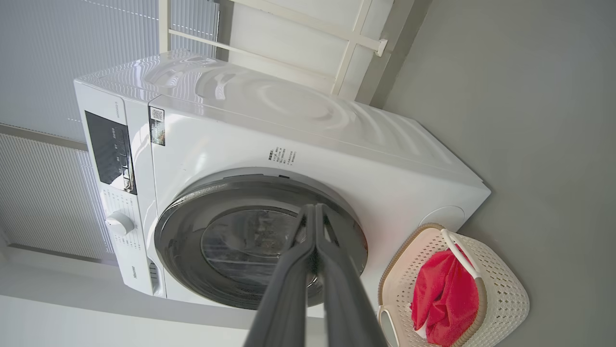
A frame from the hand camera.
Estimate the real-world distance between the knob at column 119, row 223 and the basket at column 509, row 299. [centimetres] 78.5cm.
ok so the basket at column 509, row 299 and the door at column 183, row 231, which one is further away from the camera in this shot The door.
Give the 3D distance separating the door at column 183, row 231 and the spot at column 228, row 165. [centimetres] 18.5cm.
